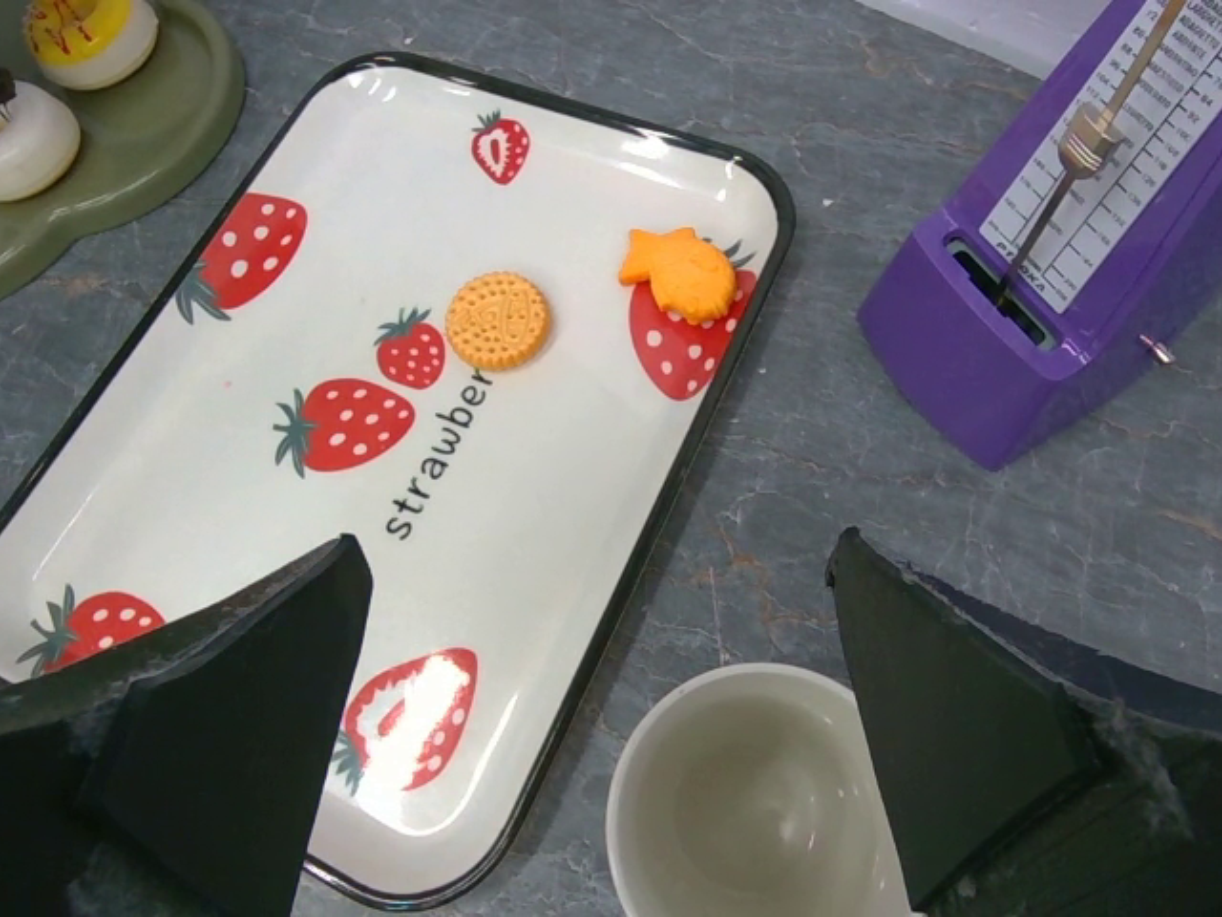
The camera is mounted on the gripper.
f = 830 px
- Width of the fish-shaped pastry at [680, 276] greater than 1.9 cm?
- yes
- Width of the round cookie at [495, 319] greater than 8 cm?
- no
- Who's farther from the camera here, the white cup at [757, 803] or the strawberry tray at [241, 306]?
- the strawberry tray
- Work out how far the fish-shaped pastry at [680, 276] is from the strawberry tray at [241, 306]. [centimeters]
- approximately 21.4 cm
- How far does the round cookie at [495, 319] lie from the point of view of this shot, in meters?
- approximately 0.374 m
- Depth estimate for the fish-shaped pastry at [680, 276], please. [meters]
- approximately 0.365 m
